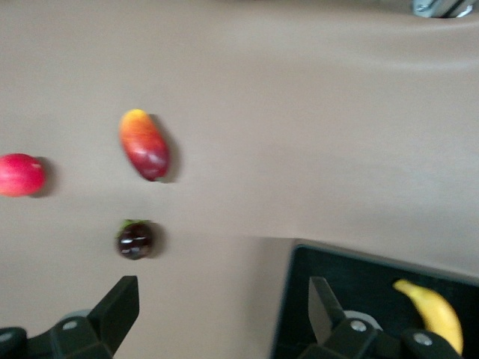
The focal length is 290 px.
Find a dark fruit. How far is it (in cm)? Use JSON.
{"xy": [135, 238], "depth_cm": 45.2}
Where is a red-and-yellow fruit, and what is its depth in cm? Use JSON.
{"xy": [145, 147], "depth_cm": 44.5}
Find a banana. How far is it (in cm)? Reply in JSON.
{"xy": [439, 317], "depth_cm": 40.2}
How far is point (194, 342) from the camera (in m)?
0.49
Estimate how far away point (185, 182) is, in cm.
49.3
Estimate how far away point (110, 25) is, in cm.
51.5
